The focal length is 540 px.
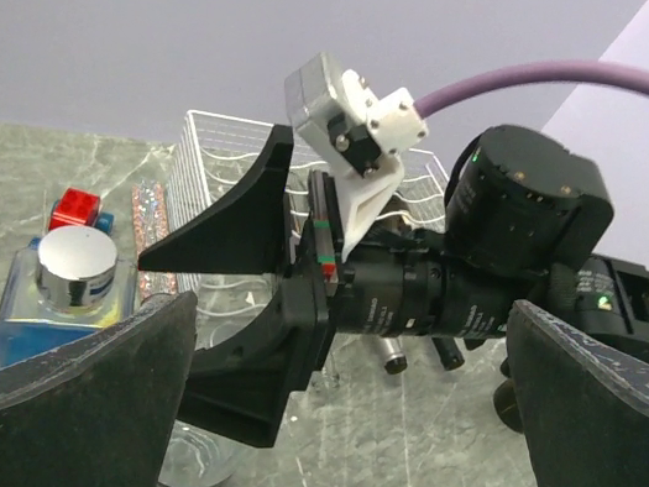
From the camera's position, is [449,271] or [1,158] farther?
[1,158]

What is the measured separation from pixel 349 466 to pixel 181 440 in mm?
228

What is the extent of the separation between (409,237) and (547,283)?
0.075 metres

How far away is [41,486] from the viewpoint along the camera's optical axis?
81mm

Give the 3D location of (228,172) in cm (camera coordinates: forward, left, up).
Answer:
(81.8, 14.2, 10.7)

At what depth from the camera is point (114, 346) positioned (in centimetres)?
10.4

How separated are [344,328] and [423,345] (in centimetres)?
49.7

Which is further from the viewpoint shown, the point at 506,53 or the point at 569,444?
the point at 506,53

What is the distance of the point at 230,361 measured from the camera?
0.753 feet

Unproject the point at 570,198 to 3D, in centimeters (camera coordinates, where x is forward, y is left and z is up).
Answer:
(22.7, -10.9, 2.0)

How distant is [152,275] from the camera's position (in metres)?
0.602

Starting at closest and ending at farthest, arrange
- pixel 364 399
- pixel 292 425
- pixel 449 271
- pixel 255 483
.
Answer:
pixel 449 271 < pixel 255 483 < pixel 292 425 < pixel 364 399

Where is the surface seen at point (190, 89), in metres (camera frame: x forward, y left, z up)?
(0.766, 0.185, 0.215)

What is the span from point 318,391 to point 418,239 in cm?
39.6

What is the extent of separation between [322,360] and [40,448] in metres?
0.191

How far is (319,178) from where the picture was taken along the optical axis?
27.0cm

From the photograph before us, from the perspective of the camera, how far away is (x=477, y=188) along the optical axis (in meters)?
0.242

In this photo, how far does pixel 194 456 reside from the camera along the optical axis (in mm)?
411

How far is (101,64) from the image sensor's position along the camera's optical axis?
702 mm

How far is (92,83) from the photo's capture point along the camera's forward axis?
28.27 inches

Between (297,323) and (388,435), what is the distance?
0.471 m

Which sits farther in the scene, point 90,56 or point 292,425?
point 90,56

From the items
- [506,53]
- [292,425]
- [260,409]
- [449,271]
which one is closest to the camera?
[260,409]
